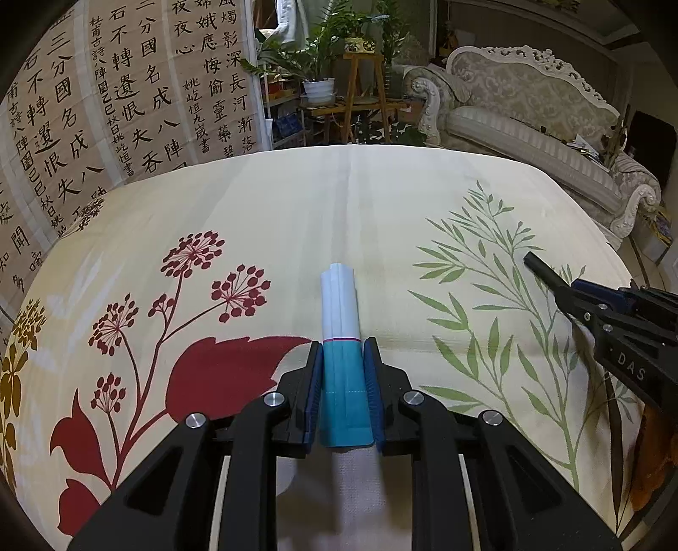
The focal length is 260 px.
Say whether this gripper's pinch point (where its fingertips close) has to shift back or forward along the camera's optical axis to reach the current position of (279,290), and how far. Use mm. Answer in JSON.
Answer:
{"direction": "forward", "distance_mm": 25}

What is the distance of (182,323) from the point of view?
0.457 feet

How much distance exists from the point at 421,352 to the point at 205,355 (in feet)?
0.385

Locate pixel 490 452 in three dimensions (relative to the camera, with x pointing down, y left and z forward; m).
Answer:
(0.044, -0.039, 0.050)

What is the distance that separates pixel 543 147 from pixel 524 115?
0.624 m

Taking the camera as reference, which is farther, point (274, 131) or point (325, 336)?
point (274, 131)

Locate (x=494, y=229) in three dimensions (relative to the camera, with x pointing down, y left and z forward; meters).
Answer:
(-0.047, -0.130, 0.193)

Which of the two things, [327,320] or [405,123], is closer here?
[327,320]

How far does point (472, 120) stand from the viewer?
118.5 cm

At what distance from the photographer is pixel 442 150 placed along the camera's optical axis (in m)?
0.308

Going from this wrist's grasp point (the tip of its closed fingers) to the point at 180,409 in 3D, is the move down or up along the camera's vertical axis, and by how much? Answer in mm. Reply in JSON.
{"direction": "down", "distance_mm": 30}

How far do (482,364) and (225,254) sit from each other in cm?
18.3

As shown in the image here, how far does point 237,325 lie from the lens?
0.139m

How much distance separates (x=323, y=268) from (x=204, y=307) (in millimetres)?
81

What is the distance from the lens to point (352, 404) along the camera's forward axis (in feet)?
0.333

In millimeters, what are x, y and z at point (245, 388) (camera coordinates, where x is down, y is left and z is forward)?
(51, 48, 116)

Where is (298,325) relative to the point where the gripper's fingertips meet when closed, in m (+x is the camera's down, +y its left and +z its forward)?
(-0.013, 0.024, 0.009)

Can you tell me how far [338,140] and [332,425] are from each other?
1431 millimetres

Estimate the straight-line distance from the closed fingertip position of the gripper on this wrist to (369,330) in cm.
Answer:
1.9

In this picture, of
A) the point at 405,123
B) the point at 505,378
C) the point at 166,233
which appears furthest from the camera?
the point at 405,123

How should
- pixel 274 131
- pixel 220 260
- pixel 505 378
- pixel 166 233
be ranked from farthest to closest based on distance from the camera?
pixel 274 131, pixel 166 233, pixel 220 260, pixel 505 378

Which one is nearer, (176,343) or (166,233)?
(176,343)

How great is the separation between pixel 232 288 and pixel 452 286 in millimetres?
141

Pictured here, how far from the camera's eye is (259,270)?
16.6 centimetres

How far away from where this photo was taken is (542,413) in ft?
0.320

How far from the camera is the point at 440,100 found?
1.234 meters

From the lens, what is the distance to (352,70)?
89.3cm
